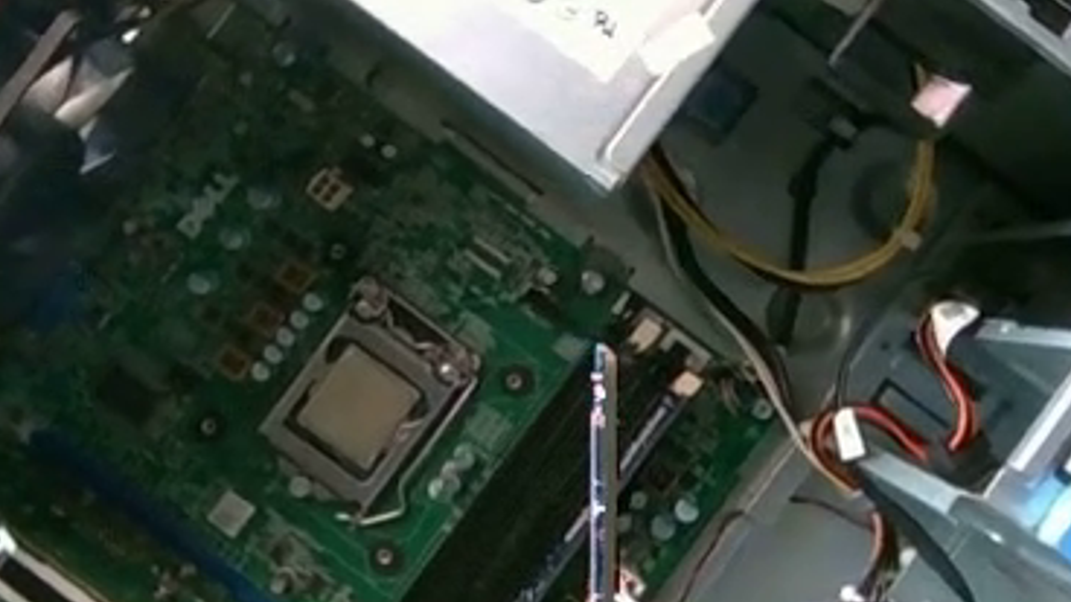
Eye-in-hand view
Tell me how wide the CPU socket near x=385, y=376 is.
Approx. 6.6 centimeters
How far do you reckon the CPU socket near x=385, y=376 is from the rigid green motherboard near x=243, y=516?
Approx. 6.9 centimeters
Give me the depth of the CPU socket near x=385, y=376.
Approx. 39.0 centimeters
